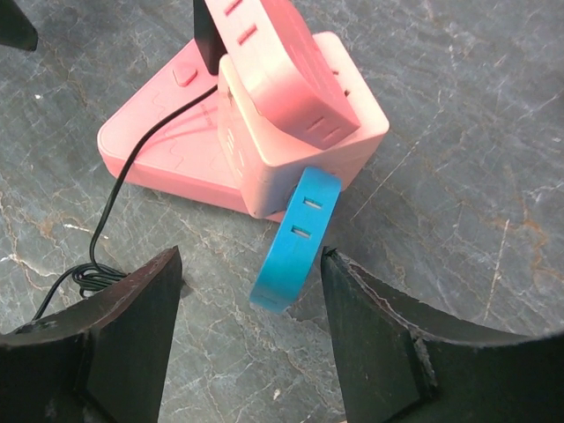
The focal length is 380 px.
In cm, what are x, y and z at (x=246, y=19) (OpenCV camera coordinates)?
(-1.1, -5.7, 11.2)

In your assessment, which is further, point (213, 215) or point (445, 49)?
point (445, 49)

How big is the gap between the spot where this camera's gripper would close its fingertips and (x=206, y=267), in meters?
0.09

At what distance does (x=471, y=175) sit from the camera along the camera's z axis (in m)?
0.25

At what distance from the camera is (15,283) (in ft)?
0.75

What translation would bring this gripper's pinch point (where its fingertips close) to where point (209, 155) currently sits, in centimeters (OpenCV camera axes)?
(-2.8, -4.8, 6.1)

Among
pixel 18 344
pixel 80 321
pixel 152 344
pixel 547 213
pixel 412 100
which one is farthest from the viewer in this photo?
pixel 412 100

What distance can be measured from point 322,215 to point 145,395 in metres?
0.08

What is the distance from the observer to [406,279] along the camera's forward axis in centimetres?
22.8

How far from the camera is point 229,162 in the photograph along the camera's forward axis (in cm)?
20.5

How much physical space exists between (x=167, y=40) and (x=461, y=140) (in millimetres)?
223

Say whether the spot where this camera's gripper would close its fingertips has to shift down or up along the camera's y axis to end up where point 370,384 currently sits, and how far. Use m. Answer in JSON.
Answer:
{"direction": "down", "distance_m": 0.023}

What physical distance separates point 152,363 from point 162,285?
2.2 centimetres

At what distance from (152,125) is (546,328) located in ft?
0.81

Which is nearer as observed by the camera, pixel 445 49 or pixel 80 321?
pixel 80 321

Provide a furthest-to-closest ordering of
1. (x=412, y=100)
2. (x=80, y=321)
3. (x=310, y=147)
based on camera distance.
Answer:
(x=412, y=100), (x=310, y=147), (x=80, y=321)

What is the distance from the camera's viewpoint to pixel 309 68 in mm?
119

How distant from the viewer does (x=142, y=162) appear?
20.3 cm

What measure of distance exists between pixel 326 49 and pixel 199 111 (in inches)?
3.28

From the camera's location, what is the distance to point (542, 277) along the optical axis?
0.23m

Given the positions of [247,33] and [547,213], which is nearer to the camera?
[247,33]

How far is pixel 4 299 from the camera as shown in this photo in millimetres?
227

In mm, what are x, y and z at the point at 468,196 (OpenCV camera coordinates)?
(114, -9, 243)

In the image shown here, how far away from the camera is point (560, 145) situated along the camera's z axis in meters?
0.25

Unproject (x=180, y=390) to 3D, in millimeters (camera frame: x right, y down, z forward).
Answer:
(-58, 101, 210)

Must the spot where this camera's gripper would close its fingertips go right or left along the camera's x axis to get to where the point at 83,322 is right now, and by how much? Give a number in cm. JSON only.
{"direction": "left", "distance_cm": 2.7}

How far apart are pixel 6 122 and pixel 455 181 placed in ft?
1.04
